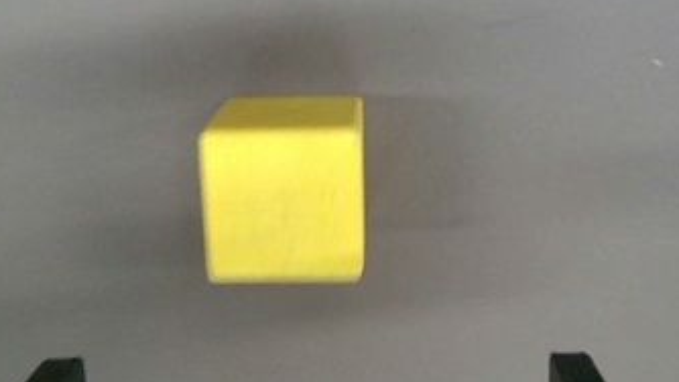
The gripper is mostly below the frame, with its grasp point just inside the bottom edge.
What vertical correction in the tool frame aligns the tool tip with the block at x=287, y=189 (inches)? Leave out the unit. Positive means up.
0.6
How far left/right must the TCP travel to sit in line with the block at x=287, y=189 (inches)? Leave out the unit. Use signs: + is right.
-0.6
